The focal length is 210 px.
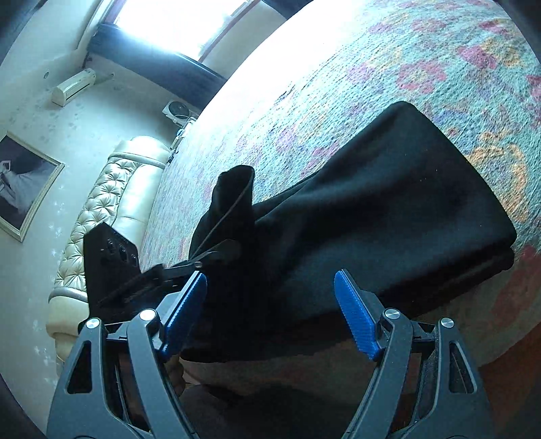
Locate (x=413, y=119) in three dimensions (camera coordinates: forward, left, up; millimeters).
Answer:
(137, -126, 86)

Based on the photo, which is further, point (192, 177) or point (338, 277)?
point (192, 177)

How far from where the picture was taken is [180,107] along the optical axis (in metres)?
2.413

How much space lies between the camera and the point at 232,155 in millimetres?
526

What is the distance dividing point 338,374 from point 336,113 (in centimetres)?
33.1

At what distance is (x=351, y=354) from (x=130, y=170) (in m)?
1.954

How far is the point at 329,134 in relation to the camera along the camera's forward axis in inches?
10.64

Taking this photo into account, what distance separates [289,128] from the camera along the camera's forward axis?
1.177 ft

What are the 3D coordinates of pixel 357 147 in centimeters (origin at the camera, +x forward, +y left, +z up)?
(17.7, -8.2, 6.5)

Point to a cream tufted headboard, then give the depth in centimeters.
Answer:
(101, 209), 118.5 centimeters

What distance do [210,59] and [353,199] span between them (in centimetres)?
320.3

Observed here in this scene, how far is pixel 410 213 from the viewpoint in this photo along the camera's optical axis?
5.13 inches

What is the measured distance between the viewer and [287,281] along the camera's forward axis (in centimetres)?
20.0

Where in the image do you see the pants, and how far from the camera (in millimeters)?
(388,209), 146 millimeters

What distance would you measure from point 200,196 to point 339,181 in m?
0.513

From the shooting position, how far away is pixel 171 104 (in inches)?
91.70

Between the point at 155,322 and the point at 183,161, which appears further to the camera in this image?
the point at 183,161

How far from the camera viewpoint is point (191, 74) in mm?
2269

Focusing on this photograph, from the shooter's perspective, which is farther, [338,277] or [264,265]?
[264,265]
